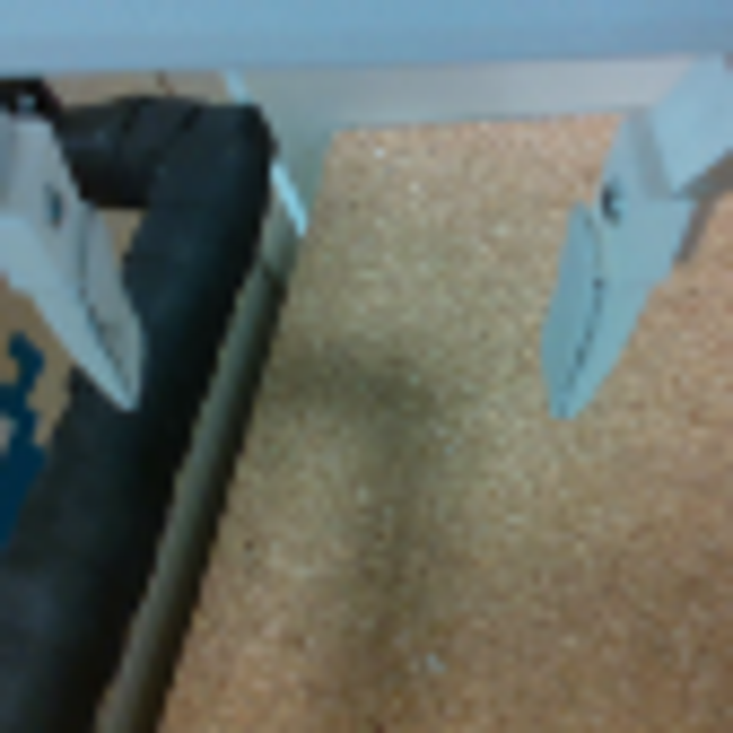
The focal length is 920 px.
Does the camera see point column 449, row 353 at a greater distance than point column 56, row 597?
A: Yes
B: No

A

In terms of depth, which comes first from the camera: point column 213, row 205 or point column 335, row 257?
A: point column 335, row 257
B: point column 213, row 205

B

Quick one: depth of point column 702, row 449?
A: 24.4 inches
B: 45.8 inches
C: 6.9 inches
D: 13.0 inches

D

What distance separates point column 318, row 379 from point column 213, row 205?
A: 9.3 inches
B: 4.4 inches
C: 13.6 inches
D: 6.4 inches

D

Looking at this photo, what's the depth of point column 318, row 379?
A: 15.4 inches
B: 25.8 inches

A

